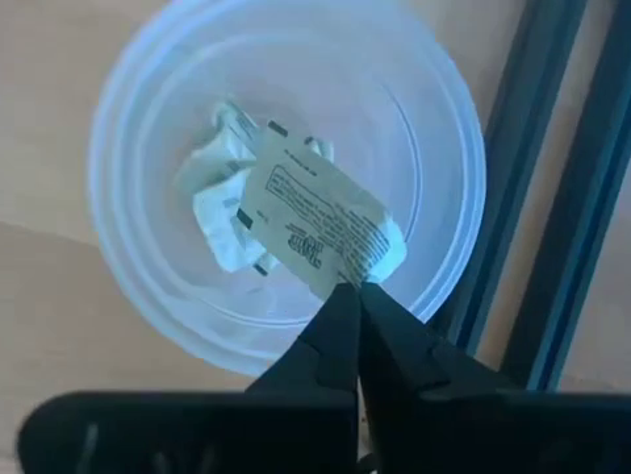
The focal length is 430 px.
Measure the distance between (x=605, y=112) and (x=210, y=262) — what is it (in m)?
0.22

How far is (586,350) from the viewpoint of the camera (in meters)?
0.25

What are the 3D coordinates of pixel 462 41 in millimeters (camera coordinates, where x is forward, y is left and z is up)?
(215, -74, 98)

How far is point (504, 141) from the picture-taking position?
0.21m

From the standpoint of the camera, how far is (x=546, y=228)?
0.770 ft

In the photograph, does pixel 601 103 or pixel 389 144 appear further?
pixel 601 103

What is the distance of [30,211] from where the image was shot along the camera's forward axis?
0.566 ft

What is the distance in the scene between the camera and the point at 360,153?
205mm

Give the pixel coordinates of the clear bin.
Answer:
[138, 285]

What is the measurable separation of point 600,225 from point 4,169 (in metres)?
0.28

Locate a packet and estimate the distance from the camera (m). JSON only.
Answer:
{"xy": [316, 225], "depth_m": 0.116}

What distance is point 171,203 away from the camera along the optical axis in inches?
7.33

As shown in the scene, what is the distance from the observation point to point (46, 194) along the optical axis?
17.3cm

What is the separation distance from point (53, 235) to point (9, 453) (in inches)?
3.77

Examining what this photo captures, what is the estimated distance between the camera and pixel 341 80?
0.20 m

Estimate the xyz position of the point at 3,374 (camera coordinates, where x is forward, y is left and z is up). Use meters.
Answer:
(0.175, 0.131, -0.058)

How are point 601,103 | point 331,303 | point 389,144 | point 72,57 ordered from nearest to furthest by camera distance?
1. point 331,303
2. point 72,57
3. point 389,144
4. point 601,103

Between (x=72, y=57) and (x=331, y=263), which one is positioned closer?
(x=331, y=263)

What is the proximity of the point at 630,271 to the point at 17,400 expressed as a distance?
325 millimetres
